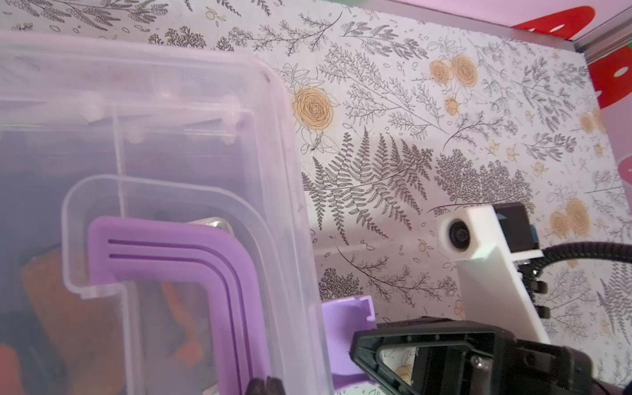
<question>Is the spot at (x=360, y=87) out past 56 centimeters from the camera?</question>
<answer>No.</answer>
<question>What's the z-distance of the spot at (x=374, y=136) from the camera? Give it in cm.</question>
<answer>Approx. 31.5 centimeters.</answer>
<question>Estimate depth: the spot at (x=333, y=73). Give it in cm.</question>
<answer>Approx. 31.0 centimeters.</answer>
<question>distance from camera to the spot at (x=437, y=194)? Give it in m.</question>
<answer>Approx. 0.333 meters.</answer>
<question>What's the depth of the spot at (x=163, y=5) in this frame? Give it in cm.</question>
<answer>Approx. 24.5 centimeters.</answer>
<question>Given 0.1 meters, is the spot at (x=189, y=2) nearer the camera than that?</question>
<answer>No.</answer>
